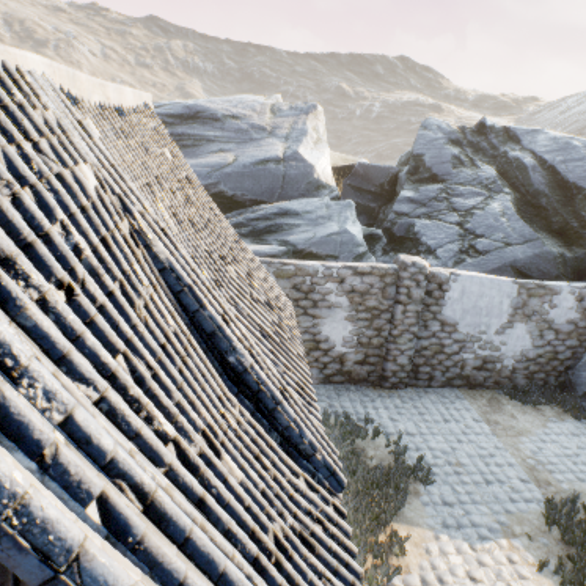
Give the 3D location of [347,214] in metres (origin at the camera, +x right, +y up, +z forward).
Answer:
(1.95, 2.77, 17.11)

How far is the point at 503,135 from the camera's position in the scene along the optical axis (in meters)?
20.0

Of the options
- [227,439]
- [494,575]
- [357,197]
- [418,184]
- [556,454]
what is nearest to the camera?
[227,439]

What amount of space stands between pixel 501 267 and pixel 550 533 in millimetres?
7820

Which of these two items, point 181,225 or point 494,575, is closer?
point 181,225

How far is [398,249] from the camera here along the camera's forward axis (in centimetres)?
1722

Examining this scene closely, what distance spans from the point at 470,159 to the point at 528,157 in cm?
224

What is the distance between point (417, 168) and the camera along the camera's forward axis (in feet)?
66.6

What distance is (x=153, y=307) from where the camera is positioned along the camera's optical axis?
10.2ft

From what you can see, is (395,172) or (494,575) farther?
(395,172)

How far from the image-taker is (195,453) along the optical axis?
2.58 m

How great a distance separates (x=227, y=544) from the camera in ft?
7.20

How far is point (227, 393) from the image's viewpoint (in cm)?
371

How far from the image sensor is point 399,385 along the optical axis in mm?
12437

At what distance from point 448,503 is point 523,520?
50.1 inches

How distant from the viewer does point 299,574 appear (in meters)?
2.90

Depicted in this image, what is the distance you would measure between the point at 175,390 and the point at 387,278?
9.38m

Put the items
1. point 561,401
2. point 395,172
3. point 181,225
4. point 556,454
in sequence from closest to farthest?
point 181,225
point 556,454
point 561,401
point 395,172

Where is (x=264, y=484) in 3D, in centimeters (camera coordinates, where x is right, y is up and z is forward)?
(-15, -112, 318)

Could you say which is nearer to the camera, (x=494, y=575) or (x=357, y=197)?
(x=494, y=575)

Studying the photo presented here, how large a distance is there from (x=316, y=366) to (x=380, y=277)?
8.63 feet

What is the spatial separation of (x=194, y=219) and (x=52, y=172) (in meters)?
3.50

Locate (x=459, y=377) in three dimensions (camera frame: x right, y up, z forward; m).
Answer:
(4.28, -2.12, 12.69)
